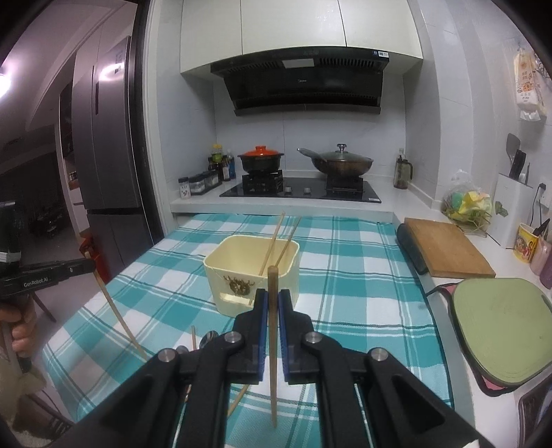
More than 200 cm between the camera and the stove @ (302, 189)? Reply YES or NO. NO
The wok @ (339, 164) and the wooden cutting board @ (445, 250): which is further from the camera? the wok
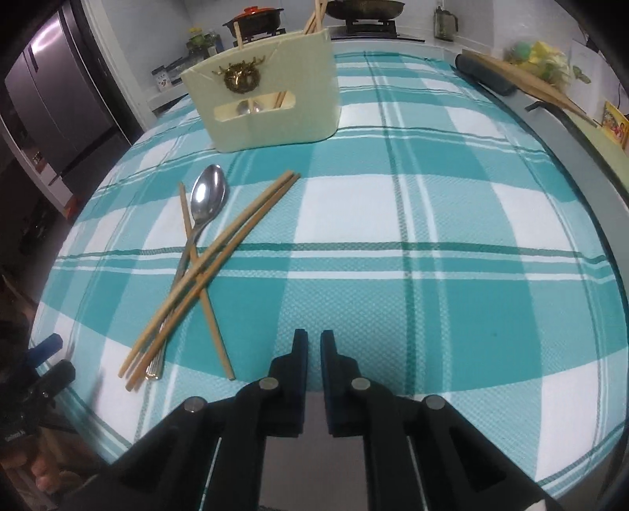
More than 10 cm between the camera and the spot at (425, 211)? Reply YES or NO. YES
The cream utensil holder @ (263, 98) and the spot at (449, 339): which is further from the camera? the cream utensil holder @ (263, 98)
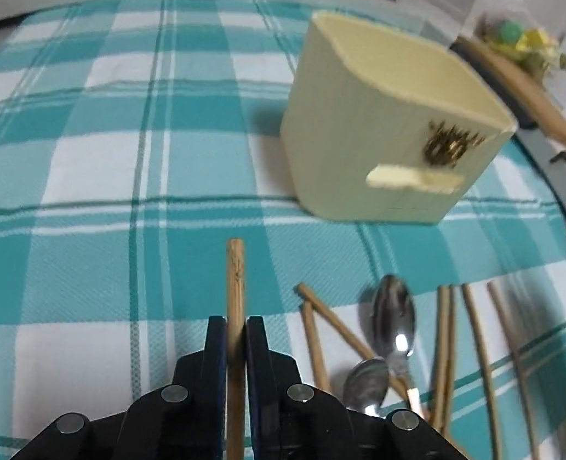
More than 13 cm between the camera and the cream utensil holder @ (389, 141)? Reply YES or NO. YES
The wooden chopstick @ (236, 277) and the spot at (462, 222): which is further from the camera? the spot at (462, 222)
